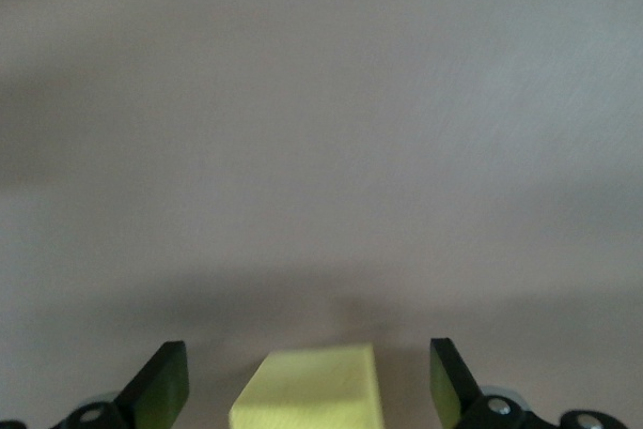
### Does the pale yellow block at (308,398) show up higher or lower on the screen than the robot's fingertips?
In the photo, the pale yellow block at (308,398) appears lower than the robot's fingertips.

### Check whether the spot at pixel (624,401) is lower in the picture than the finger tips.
Yes.

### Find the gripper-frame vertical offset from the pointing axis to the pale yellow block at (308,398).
25 millimeters down relative to the gripper axis.

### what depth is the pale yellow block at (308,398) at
Depth: 170 millimeters.

